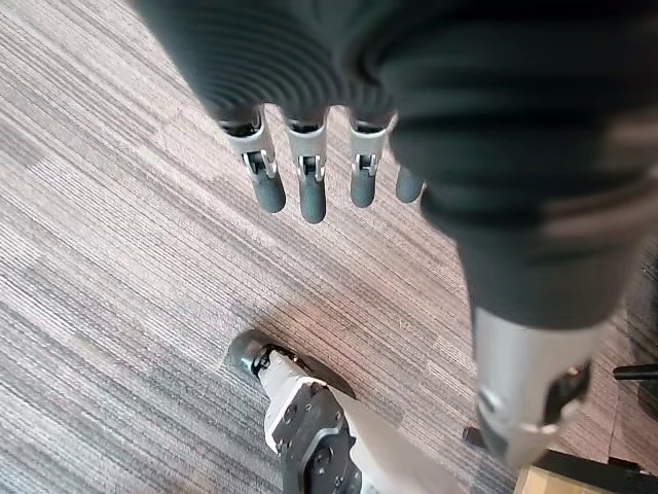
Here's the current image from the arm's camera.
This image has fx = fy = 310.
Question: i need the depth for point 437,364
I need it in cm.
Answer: Depth: 55.3 centimeters.

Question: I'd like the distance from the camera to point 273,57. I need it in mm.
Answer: The depth is 63 millimeters.

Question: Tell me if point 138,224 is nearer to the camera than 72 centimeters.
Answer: Yes

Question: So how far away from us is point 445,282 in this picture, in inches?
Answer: The depth is 23.6 inches.

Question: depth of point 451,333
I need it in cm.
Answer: I'd estimate 57.5 centimeters.

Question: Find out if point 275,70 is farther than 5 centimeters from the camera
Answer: Yes

